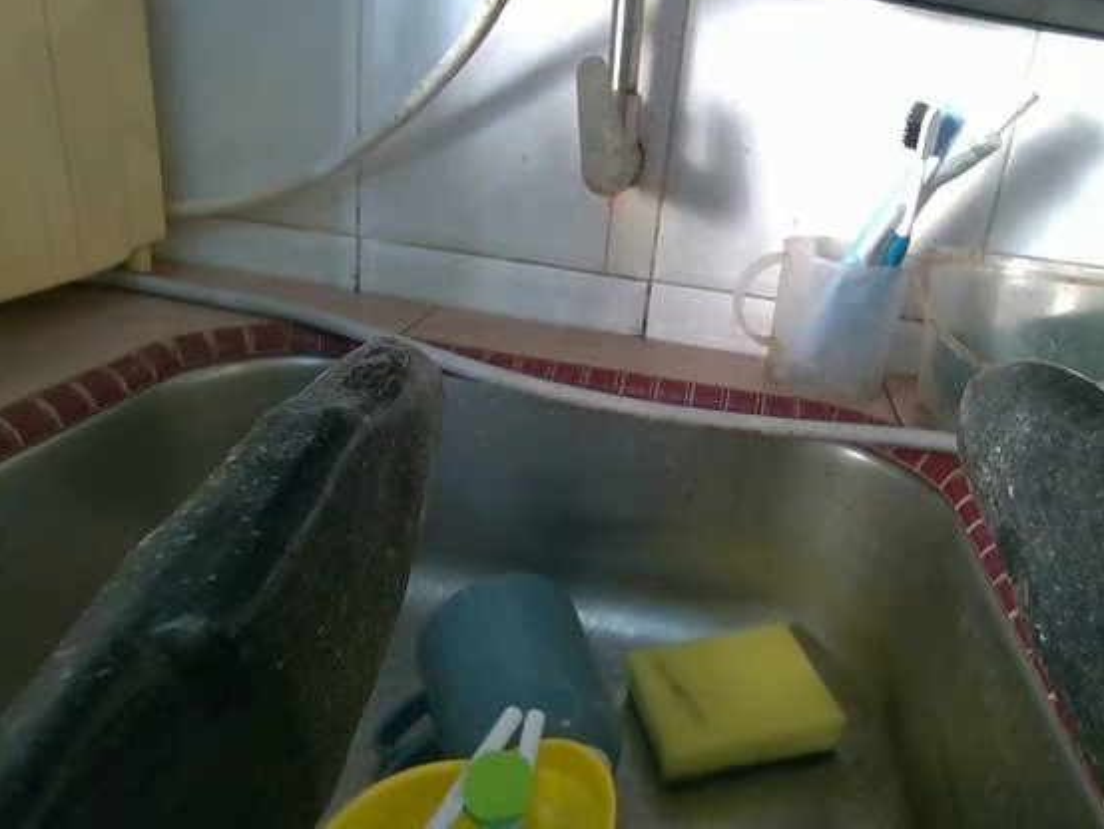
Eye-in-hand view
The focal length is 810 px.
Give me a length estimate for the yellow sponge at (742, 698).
Approx. 93 mm.
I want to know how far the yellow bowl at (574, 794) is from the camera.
Approx. 287 mm.
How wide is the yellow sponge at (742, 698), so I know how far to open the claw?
Approx. 66 mm.
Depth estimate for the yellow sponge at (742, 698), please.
Approx. 400 mm.
